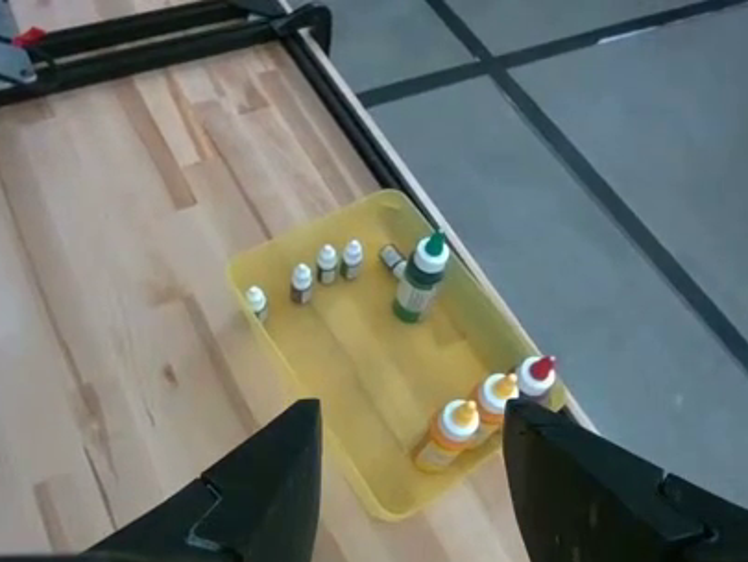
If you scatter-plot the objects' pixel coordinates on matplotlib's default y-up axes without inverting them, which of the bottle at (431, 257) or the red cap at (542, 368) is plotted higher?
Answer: the red cap
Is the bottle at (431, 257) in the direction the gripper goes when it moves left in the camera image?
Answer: no
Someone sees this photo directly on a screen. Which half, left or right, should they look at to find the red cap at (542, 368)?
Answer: right
